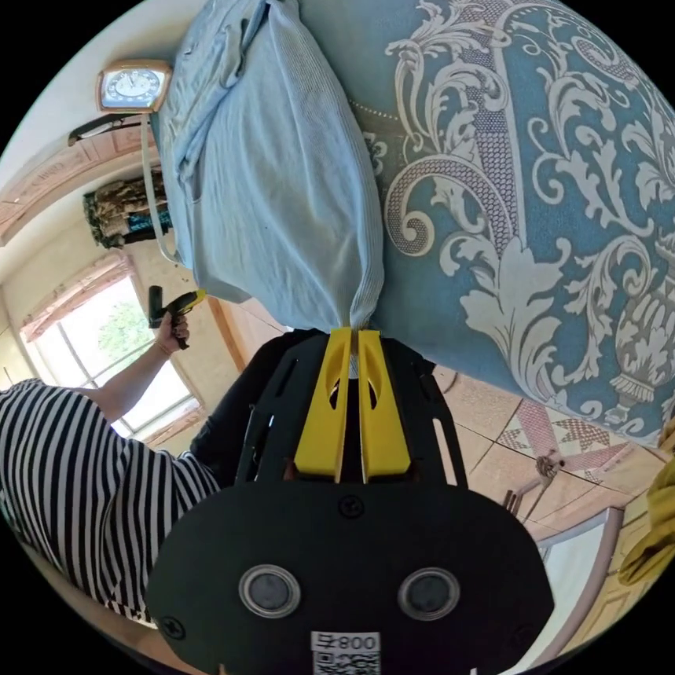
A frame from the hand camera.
Out of the point at column 519, row 216 and the point at column 497, row 449, which is closer in? point at column 519, row 216
Out of the point at column 292, row 172 and the point at column 259, row 206, which is closer in? point at column 292, row 172
Out of the point at column 287, row 250 and the point at column 539, row 350, which is closer in? point at column 539, row 350
Given 250 millimetres, is the point at column 420, row 267 nearer the camera than that? yes
Estimate the real-world distance between the point at column 292, row 172 and the point at column 259, row 206. I need it in mm. Number only. 94
Compute the norm of the vector from the point at column 519, row 216 to the point at column 497, row 449. I need it in mm. Number only. 1379
Work out how far the point at column 539, row 350 is from the point at column 420, row 267. I need it in mm. Number only. 120
